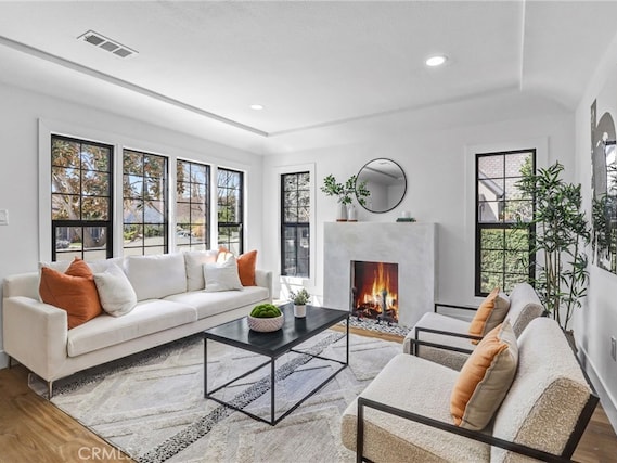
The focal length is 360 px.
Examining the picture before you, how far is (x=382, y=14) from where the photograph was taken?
7.60ft

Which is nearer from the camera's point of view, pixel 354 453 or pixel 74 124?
pixel 354 453

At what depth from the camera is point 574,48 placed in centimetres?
254

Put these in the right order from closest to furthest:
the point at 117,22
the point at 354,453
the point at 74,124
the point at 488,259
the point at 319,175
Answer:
the point at 354,453 < the point at 117,22 < the point at 74,124 < the point at 488,259 < the point at 319,175

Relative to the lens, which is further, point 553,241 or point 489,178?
point 489,178

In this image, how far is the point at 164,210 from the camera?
4564 millimetres

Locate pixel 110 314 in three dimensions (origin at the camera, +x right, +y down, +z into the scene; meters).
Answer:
(-1.77, 0.74, 3.15)

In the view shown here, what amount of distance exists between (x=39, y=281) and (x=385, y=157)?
412 cm

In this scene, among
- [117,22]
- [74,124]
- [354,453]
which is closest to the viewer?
[354,453]

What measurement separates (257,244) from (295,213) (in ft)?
2.76

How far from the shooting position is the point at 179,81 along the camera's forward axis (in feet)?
11.0

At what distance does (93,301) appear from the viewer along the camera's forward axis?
3037 millimetres

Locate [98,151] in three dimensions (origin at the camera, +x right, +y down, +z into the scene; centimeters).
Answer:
(-232, -88, 389)

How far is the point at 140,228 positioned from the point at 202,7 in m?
2.85

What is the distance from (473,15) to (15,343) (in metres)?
4.17

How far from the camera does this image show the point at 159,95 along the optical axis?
12.0 ft

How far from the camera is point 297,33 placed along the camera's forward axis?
252 centimetres

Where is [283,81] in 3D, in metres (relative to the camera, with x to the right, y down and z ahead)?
(-0.24, -1.42, 3.38)

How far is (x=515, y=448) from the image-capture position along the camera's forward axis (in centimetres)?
121

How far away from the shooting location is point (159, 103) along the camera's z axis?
3.77 meters

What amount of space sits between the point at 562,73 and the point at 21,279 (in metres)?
4.92

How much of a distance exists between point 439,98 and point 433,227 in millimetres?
1453

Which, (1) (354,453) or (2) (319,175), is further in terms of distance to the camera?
(2) (319,175)
